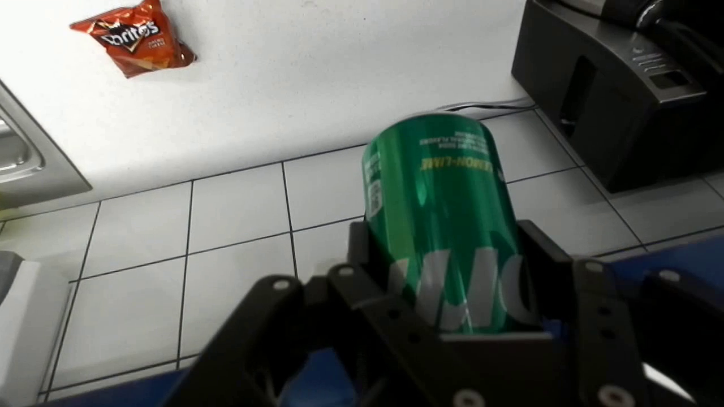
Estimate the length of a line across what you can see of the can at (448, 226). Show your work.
True size ≈ 4.9 cm
Endpoints: (377, 243), (513, 212)
Size in the image = sqrt((513 - 377)^2 + (243 - 212)^2) = 139 px
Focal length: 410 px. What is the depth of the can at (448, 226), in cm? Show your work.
Depth = focal length * true size / size in the image = 410 * 4.9 / 139 = 14.5 cm
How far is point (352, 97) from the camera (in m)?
0.854
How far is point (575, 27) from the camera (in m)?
0.661
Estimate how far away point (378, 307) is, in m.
0.097
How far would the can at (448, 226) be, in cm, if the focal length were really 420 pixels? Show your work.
Depth = focal length * true size / size in the image = 420 * 4.9 / 139 = 14.8 cm
